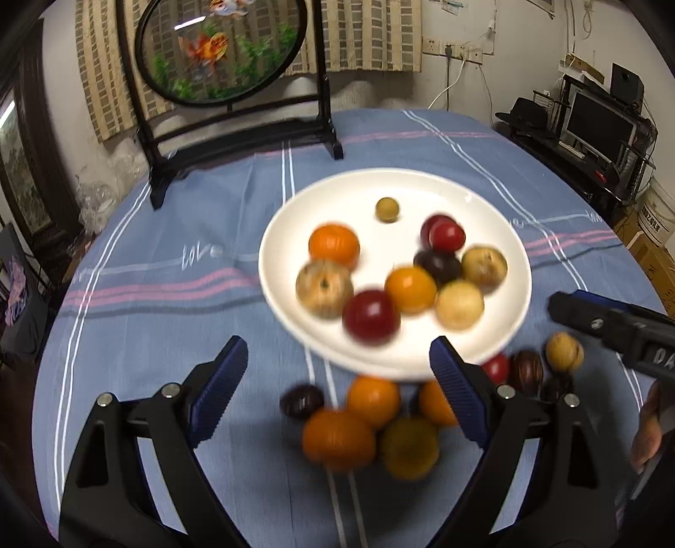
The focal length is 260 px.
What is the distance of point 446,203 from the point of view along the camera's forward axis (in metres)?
0.287

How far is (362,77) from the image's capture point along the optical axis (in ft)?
2.866

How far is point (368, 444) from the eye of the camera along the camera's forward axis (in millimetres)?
119

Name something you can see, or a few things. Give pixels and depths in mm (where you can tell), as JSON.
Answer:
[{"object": "black stand", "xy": [220, 51]}, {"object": "white plate", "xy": [380, 190], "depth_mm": 305}, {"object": "monitor", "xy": [599, 122]}, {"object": "red fruit", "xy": [446, 237], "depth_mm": 198}, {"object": "small olive-green fruit", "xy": [387, 210], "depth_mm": 269}]

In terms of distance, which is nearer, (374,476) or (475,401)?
(475,401)

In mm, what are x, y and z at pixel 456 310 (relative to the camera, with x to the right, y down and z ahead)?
(86, 32, 172)

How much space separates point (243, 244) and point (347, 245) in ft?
0.432

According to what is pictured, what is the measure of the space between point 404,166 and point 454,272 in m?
0.243

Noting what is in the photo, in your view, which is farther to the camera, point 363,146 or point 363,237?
point 363,146

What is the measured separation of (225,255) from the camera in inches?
10.03

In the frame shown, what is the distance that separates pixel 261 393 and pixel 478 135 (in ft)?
1.981

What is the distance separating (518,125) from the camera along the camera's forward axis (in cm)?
84.7

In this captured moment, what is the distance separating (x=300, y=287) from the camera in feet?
0.629

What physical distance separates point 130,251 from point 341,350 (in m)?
0.327

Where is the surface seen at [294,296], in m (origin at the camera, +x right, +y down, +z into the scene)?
(-0.035, 0.024, 0.212)

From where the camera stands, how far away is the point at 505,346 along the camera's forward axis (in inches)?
6.99

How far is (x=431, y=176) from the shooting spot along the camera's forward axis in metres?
0.294

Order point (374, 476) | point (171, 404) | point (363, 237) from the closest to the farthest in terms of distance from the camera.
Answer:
1. point (171, 404)
2. point (374, 476)
3. point (363, 237)
